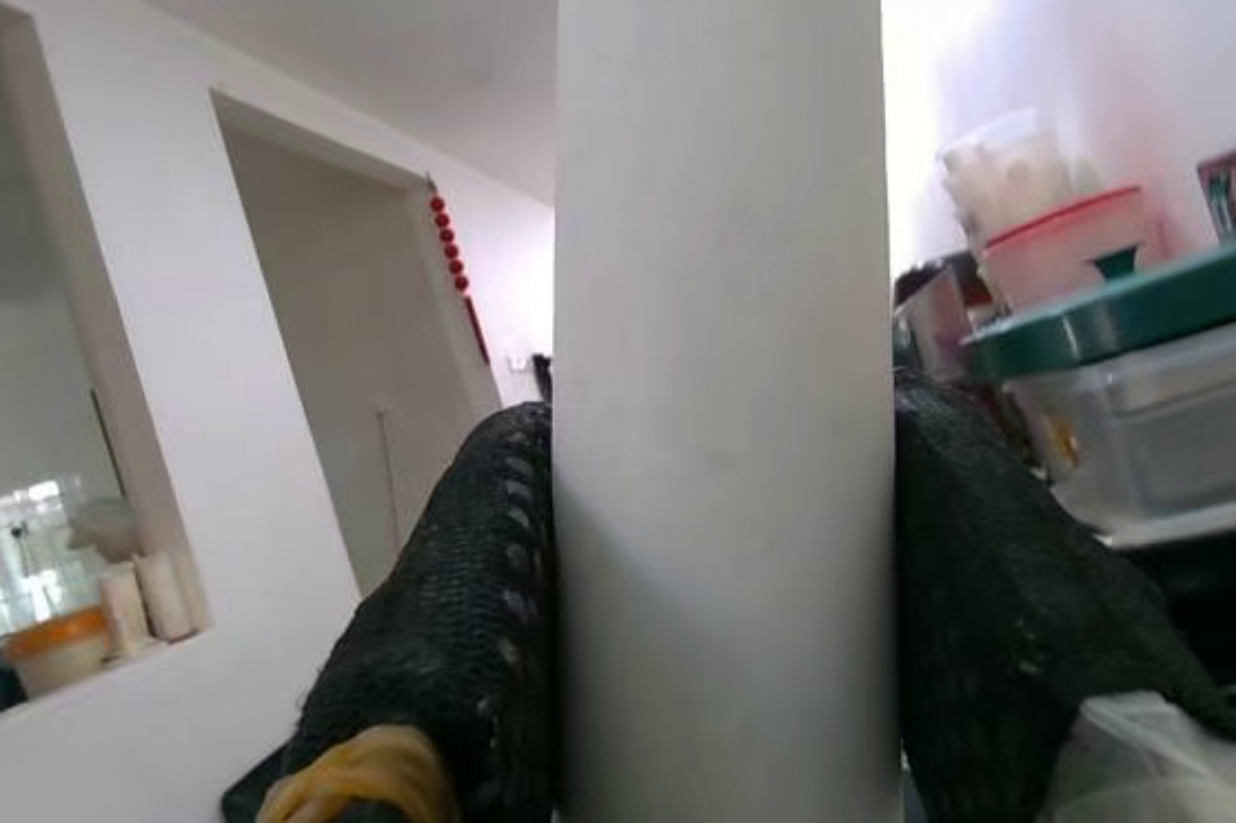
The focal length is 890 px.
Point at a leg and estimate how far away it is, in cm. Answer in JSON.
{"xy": [724, 404], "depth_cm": 7.0}
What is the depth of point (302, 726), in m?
0.06
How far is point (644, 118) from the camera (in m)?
0.07
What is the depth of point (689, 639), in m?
0.07
